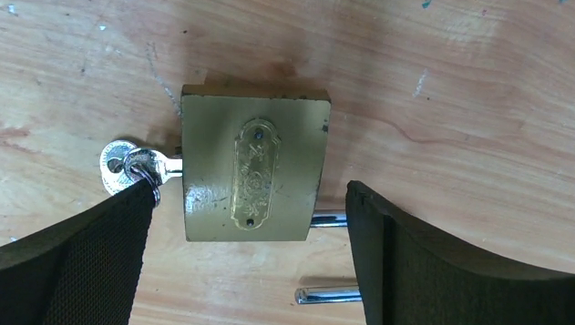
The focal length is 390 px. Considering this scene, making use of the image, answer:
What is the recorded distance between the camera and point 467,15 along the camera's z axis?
133 mm

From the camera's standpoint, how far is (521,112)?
15.6 centimetres

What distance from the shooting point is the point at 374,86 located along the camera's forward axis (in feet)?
0.48

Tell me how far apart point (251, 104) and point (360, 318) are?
147mm

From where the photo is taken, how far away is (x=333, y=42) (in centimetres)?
13.5

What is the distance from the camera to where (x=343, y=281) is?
20.3cm

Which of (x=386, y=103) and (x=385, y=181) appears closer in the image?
(x=386, y=103)

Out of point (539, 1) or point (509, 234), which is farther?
point (509, 234)

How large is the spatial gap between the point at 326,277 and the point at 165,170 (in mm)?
98

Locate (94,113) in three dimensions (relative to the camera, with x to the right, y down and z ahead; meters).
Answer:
(-0.073, -0.019, 0.143)

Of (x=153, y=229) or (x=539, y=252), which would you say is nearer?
(x=153, y=229)

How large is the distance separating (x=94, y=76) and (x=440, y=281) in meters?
0.13

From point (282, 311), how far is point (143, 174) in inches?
4.33

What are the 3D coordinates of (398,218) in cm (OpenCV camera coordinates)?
(2.9, 1.5, 10.6)

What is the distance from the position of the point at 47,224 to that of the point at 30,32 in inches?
3.45

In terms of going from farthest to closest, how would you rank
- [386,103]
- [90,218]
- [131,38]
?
1. [386,103]
2. [131,38]
3. [90,218]

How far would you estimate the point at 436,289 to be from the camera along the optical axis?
0.244 feet

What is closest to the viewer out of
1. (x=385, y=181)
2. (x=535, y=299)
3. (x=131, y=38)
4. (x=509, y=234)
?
(x=535, y=299)

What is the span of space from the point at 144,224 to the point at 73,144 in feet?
0.15

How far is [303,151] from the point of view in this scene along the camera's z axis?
139 mm

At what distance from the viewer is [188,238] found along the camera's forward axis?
0.511 feet

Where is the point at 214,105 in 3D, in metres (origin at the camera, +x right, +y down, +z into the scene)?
(-0.024, -0.019, 0.126)

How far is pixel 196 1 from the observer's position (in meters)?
0.12
